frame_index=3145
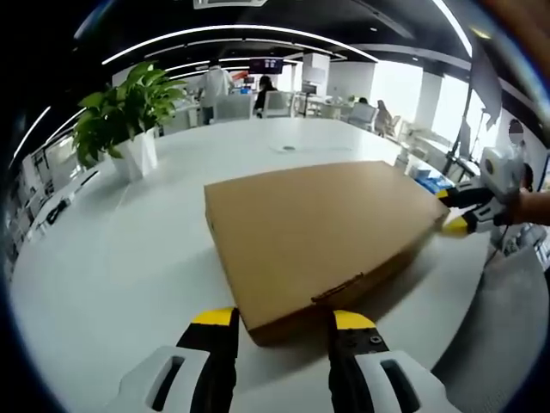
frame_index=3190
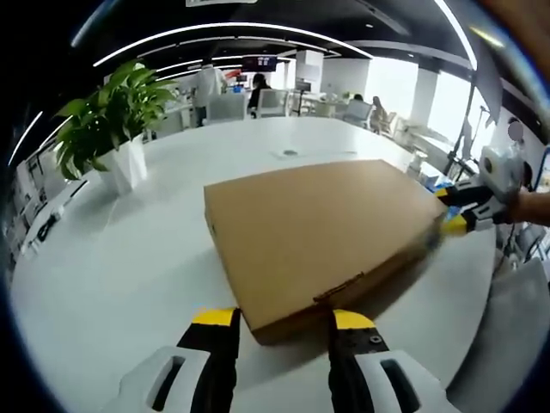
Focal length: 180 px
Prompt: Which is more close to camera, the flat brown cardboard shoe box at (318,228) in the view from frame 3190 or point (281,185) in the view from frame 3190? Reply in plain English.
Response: Between the flat brown cardboard shoe box at (318,228) in the view from frame 3190 and point (281,185) in the view from frame 3190, the one more in the foreground is the flat brown cardboard shoe box at (318,228) in the view from frame 3190.

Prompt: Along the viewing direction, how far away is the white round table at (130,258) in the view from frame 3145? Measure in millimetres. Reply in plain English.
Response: Relative to the camera, the white round table at (130,258) in the view from frame 3145 sits at a depth of 204 millimetres.

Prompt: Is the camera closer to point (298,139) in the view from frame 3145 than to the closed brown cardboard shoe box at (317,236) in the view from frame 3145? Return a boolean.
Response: False

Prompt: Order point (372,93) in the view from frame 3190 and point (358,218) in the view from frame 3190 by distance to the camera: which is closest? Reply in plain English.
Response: Comparing point (372,93) in the view from frame 3190 and point (358,218) in the view from frame 3190, the smaller distance from the camera belongs to point (358,218) in the view from frame 3190.

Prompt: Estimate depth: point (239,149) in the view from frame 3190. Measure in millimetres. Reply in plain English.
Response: Seen from the camera, point (239,149) in the view from frame 3190 lies at a depth of 509 millimetres.

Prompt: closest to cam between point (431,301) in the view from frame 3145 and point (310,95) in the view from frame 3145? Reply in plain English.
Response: Measured from the camera, the closer of point (431,301) in the view from frame 3145 and point (310,95) in the view from frame 3145 is point (431,301) in the view from frame 3145.

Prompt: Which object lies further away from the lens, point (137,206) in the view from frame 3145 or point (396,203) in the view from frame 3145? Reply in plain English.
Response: In terms of distance to the camera, between point (137,206) in the view from frame 3145 and point (396,203) in the view from frame 3145 the larger belongs to point (137,206) in the view from frame 3145.

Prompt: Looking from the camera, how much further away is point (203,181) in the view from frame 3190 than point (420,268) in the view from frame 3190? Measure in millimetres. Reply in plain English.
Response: The camera's distance to point (203,181) in the view from frame 3190 is greater than its distance to point (420,268) in the view from frame 3190 by 144 millimetres.

